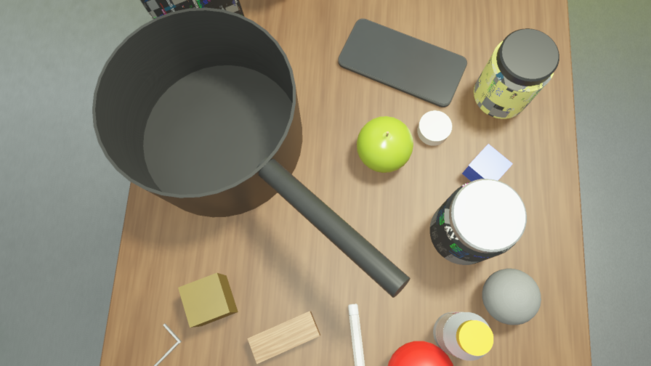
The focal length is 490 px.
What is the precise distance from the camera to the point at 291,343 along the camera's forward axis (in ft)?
1.660

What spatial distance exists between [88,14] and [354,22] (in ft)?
4.444

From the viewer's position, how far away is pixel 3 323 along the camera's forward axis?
138.9 cm

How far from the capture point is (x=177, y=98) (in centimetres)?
60.0

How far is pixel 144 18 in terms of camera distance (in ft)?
5.318

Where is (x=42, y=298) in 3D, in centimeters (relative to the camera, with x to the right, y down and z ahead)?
(-80.9, 32.9, 140.3)

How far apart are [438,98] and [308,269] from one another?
252mm

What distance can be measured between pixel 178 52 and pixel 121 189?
103.0cm

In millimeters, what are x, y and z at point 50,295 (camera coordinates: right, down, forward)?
(-786, 323, 1404)

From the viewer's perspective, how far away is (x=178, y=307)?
541 millimetres

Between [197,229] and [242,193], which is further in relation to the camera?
[197,229]

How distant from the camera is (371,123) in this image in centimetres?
53.4

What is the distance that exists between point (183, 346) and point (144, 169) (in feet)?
0.667

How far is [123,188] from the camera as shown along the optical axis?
147.6 cm

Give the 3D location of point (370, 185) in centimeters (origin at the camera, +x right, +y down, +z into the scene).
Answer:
(5.2, 0.3, 56.8)

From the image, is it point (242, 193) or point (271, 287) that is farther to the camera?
point (271, 287)

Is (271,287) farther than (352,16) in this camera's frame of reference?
No

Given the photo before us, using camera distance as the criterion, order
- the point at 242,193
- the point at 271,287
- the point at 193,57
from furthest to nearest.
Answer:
the point at 193,57 > the point at 271,287 > the point at 242,193

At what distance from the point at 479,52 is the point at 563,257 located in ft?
0.857

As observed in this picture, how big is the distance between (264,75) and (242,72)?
0.028m

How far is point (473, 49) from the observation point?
1.989 feet

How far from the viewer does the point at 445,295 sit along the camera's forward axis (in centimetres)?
53.4

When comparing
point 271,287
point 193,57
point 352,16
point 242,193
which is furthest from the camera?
point 352,16
